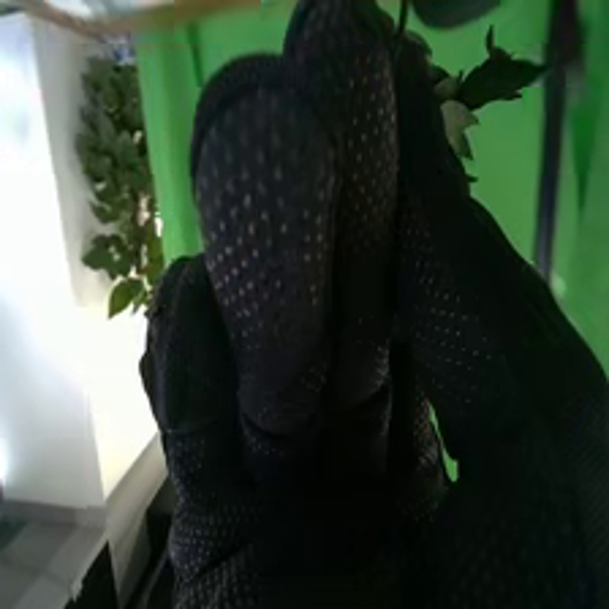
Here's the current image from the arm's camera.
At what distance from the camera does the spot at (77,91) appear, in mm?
2582 millimeters
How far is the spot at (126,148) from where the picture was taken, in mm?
2612 millimeters
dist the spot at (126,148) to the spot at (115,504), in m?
1.915 meters
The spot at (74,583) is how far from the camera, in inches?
101.1 inches
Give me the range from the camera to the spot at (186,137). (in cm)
125.7 centimeters
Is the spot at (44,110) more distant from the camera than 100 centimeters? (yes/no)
Yes
